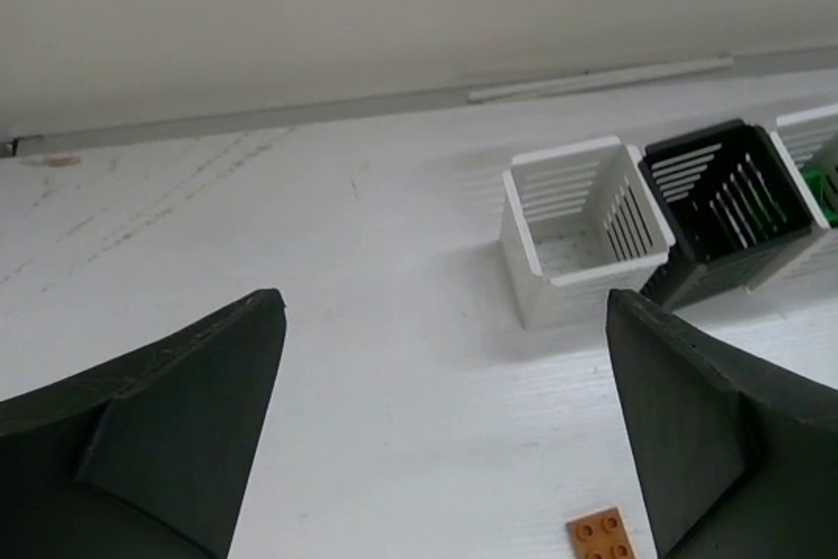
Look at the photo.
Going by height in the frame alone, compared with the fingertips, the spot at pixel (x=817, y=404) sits lower.
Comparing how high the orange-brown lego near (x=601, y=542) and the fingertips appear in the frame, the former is lower.
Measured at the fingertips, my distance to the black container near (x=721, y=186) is 0.342 m.
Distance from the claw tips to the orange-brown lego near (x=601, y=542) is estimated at 0.293 m.
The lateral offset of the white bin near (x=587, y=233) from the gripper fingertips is 0.099 m right.
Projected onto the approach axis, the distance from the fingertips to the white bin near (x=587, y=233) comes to 0.210 m.
